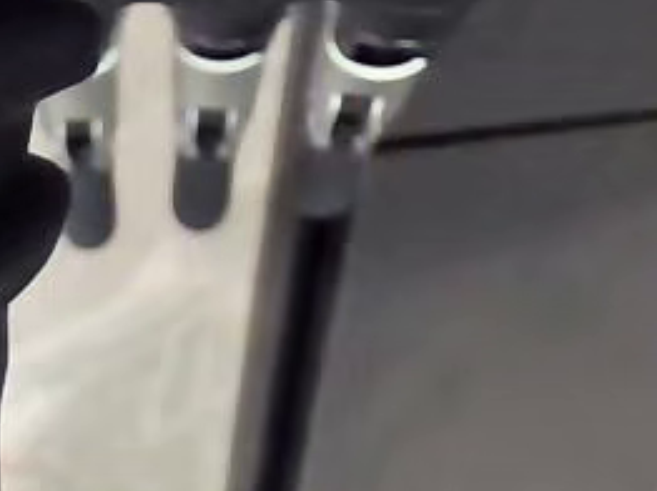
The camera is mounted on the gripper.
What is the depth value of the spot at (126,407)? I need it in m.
0.298 metres
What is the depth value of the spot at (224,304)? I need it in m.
0.308 metres
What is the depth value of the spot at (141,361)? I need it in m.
0.293 metres
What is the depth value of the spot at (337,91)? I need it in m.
0.158 metres
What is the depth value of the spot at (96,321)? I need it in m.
0.270 metres
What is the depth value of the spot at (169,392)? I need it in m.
0.309 metres
